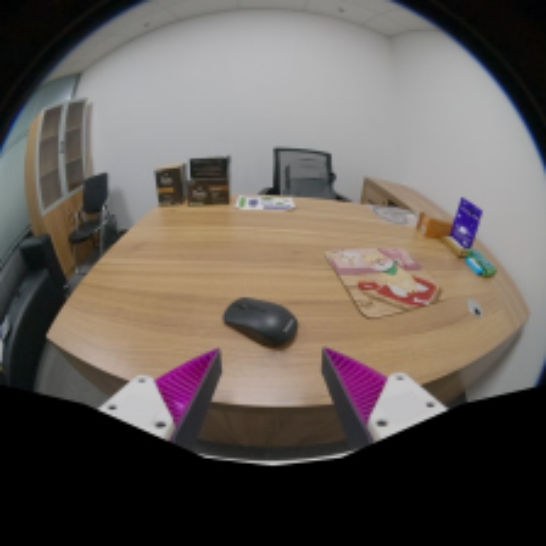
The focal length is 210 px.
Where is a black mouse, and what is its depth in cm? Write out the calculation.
Pixel: (266, 322)
Opposite edges: (253, 336), (270, 304)
Apparent size = sqrt((270 - 253)**2 + (336 - 304)**2) = 36 px
Real size ~ 5.2 cm
Depth = focal length * real size / apparent size = 210 * 5.2 / 36 = 30.3 cm
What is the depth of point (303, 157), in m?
1.356
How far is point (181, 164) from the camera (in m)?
0.641
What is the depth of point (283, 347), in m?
0.280
